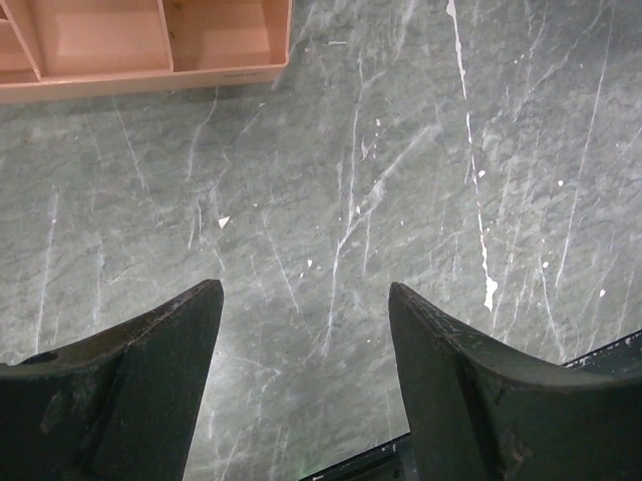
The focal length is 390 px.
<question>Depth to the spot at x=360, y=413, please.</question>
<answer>Approx. 0.397 meters</answer>
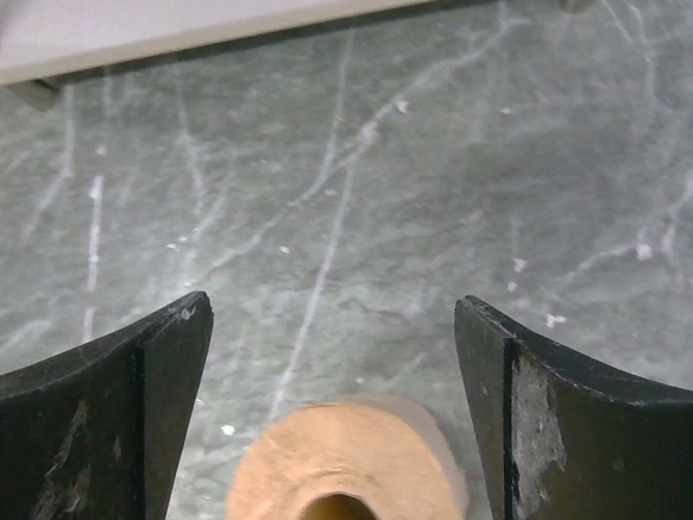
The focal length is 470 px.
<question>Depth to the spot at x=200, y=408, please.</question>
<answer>Approx. 0.331 meters</answer>
